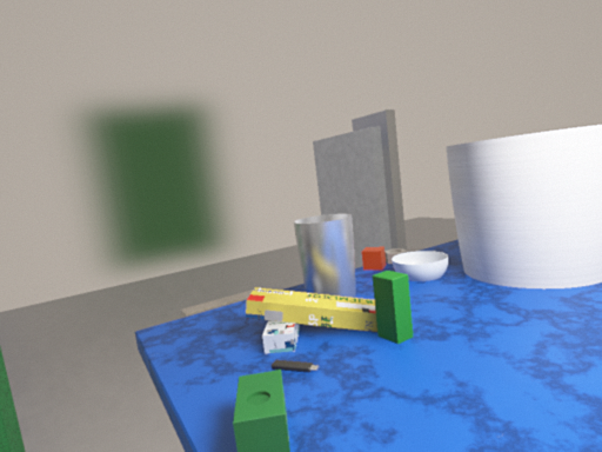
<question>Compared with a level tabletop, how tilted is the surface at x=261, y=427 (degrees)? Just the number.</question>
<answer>90</answer>
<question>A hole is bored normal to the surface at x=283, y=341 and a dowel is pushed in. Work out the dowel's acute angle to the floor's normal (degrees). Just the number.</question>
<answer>90</answer>
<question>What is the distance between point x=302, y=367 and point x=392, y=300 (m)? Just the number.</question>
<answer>0.12</answer>
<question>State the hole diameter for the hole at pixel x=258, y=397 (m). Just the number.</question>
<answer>0.02</answer>
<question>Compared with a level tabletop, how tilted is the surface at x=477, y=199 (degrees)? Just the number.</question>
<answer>87</answer>
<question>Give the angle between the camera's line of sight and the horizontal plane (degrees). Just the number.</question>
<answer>8</answer>
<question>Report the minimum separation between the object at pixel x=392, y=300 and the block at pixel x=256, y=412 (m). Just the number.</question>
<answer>0.15</answer>
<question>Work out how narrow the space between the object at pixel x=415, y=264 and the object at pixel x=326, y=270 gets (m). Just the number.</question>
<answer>0.09</answer>
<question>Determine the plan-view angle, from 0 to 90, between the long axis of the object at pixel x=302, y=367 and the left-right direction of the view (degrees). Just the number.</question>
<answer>23</answer>
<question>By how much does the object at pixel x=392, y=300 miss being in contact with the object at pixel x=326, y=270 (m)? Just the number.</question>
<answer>0.10</answer>
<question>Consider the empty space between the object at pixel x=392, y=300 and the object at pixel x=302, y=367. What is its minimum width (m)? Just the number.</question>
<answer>0.09</answer>
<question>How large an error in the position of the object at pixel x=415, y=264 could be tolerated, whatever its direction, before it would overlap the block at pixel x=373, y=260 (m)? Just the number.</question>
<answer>0.04</answer>
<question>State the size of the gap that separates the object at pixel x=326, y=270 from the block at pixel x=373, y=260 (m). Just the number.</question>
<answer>0.12</answer>
